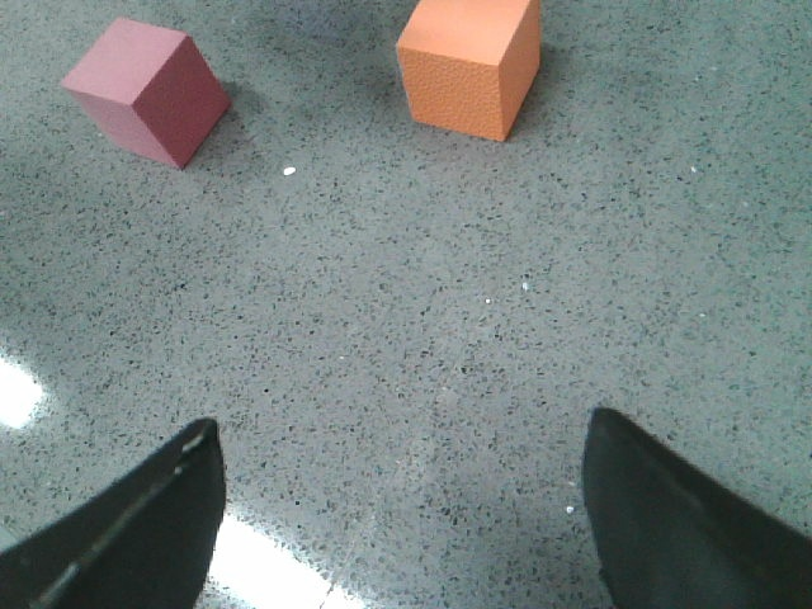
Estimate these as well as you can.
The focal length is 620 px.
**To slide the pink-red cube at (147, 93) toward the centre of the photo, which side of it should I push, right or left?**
Left

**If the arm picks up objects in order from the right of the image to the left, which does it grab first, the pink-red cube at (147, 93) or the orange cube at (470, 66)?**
The orange cube

